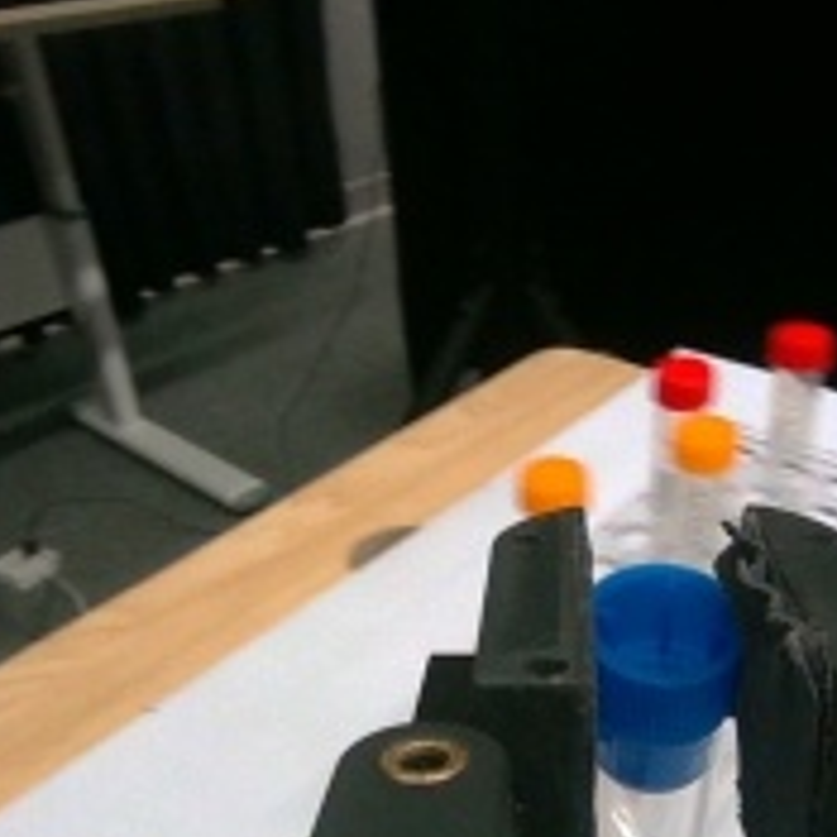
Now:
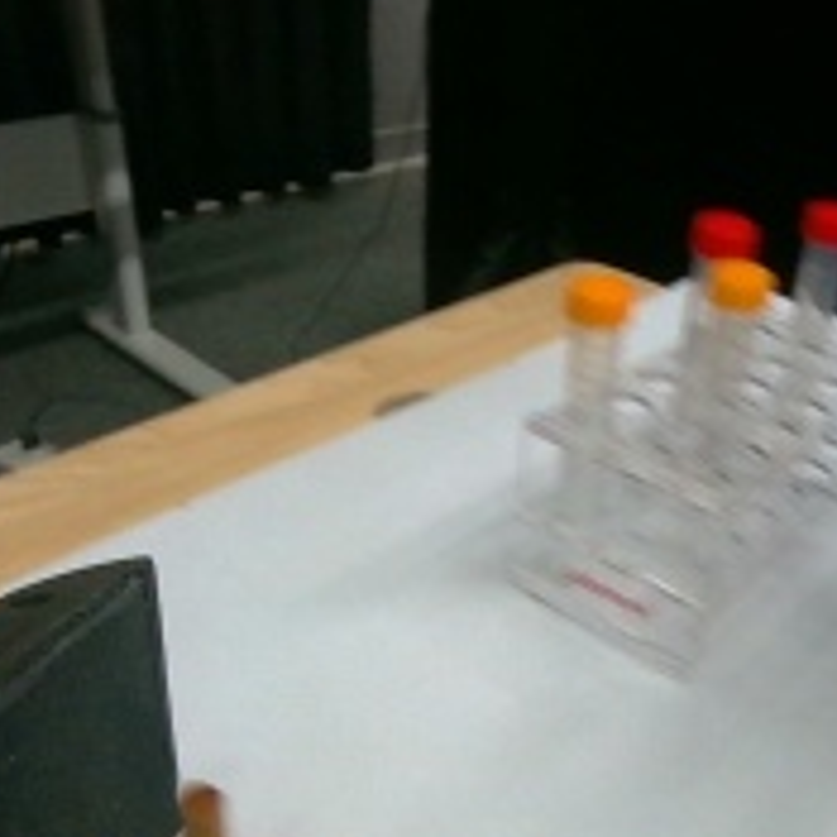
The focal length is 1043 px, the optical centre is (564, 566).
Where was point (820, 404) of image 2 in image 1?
hidden
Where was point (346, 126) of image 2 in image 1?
[315, 188]
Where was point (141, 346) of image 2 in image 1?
[131, 436]
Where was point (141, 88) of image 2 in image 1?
[107, 175]
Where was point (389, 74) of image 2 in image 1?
[354, 127]
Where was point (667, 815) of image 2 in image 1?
out of view
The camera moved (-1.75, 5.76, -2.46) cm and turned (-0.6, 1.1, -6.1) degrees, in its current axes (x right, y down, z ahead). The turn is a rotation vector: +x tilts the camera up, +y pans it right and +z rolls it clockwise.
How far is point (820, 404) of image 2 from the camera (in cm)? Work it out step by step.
In image 1: hidden, so can't triangulate
Depth ≈ 39.3 cm
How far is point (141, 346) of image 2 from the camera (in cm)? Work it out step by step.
In image 1: (131, 436)
Lens distortion: small
With the camera's turn undone = (131, 436) rotated by (0.6, -1.1, 6.1) degrees = (124, 377)
Parallax in y = 377 - 346 = 31 px
Pixels from centre = 377 - 566 = -189 px
Depth = (focal length * move down - pixels from centre * move ahead) / parallax = (1043 * 5.76 - (-189) * (-2.46)) / 31 = (6007.68 - 464.94) / 31 = 5542.74 / 31 = 178.8 cm
